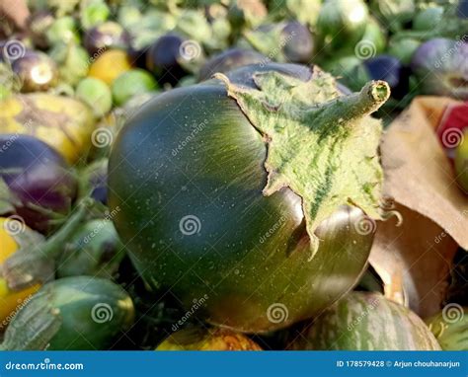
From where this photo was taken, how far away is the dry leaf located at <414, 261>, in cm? Roughly 40.8 cm.
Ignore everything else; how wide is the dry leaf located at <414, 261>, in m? 0.045 m
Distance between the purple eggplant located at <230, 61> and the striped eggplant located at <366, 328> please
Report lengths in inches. I get 6.0 in.
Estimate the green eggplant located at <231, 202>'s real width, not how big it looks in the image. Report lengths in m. Somewhere near 0.088 m.
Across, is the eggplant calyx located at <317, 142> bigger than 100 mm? No.
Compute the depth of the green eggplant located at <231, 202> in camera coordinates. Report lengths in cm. Around 33.8 cm.
